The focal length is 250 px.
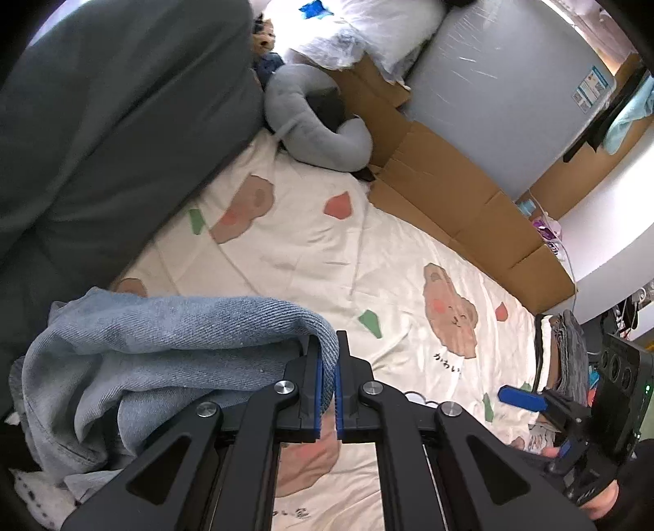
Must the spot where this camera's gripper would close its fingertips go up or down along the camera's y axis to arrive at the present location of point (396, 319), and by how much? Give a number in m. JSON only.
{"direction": "down", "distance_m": 0.054}

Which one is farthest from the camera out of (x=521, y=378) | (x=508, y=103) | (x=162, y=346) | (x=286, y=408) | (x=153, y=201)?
(x=521, y=378)

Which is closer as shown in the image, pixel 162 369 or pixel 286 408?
pixel 286 408

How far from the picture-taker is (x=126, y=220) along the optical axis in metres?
0.282

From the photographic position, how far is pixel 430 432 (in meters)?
0.063

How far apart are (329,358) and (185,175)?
0.400 meters

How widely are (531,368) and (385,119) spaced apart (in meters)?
0.845

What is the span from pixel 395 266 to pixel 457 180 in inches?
12.90

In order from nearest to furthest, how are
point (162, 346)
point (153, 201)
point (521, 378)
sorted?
point (162, 346) → point (153, 201) → point (521, 378)

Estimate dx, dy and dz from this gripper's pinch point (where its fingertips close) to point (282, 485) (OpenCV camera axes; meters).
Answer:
(-0.067, 0.277, 0.137)

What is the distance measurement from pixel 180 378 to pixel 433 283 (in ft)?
1.806

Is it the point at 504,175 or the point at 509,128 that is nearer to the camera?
the point at 509,128

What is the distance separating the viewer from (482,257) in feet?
2.256

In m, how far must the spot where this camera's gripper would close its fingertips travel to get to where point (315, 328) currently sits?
0.032

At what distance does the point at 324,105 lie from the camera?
473 mm

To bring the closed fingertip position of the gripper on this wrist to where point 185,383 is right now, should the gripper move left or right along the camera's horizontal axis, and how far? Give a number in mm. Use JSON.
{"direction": "left", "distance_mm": 73}

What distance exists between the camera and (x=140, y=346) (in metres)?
0.091

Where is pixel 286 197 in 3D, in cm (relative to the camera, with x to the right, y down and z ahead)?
(-8.0, -14.7, 46.2)

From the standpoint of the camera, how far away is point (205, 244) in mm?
399

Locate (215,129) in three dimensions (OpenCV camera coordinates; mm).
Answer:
(-190, -244, 342)

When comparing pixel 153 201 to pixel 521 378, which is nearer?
pixel 153 201

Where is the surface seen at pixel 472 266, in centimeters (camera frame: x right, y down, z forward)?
(42.1, -2.4, 64.6)

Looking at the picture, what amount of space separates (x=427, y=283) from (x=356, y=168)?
0.311 metres

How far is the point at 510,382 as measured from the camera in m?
0.501

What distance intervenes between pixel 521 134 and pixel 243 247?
0.716 metres

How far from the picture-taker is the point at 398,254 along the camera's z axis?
0.553 metres

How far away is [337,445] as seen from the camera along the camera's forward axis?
32.5 cm
